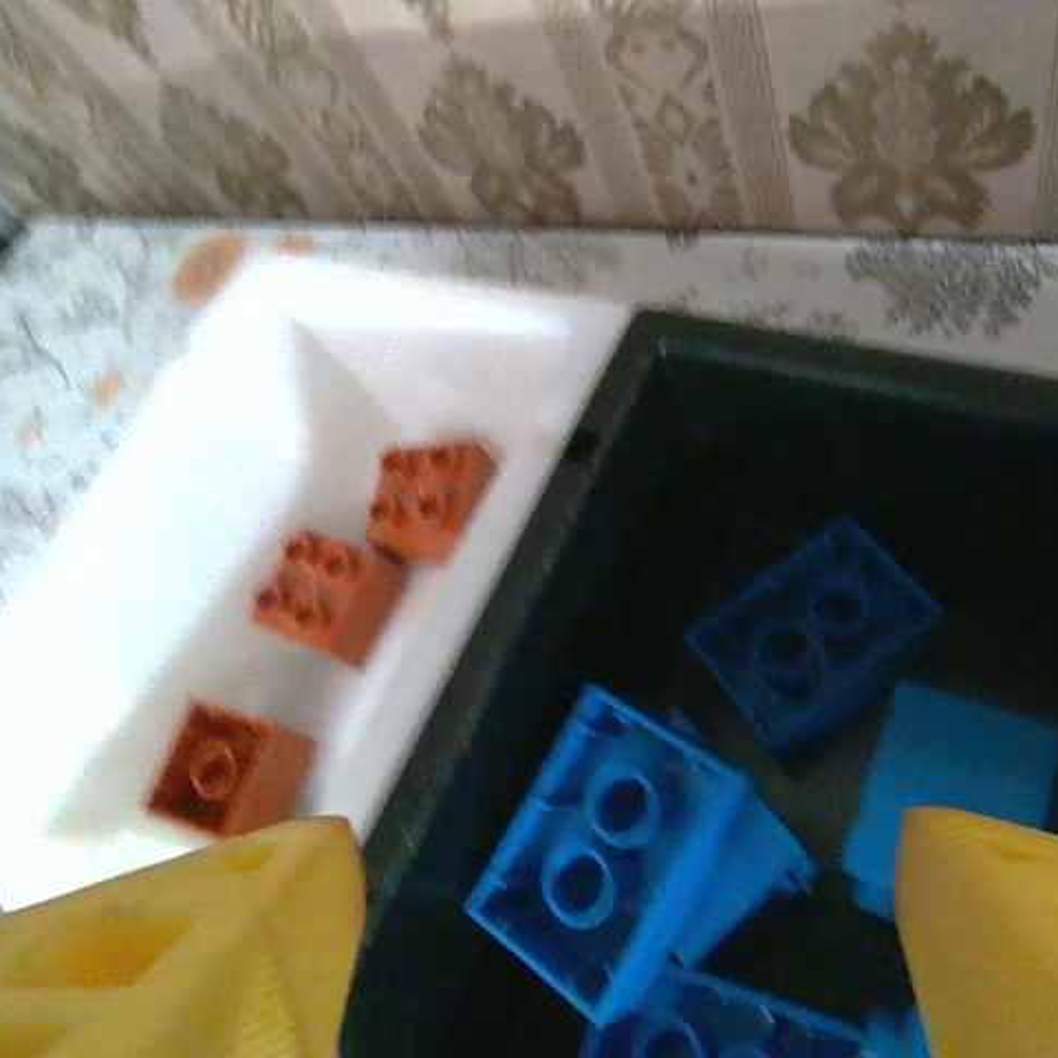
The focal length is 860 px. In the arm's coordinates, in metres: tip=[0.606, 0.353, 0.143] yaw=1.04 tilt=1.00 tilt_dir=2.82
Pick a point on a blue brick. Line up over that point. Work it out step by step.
Blue brick: pixel (624, 849)
Going straight down, the gripper lands at: (772, 931)
Gap right in the picture ≈ -0.020 m
Gap up in the picture ≈ 0.012 m
Picture right, in the arm's axes = (cos(yaw), sin(yaw)) = (cos(1.04), sin(1.04)) = (0.506, 0.862)
Picture up, in the arm's axes = (-sin(yaw), cos(yaw)) = (-0.862, 0.506)
Move = gap right × picture right + gap up × picture up = -0.020 × (0.506, 0.862) + 0.012 × (-0.862, 0.506) = (-0.020, -0.011) m
Target = tip + move = (0.606, 0.353) + (-0.020, -0.011) = (0.586, 0.342) m
Length of the move = √((-0.020)² + (-0.011)²) = 0.023 m
Lined up already (within 0.02 m)? 0.023 ≥ 0.02, so no
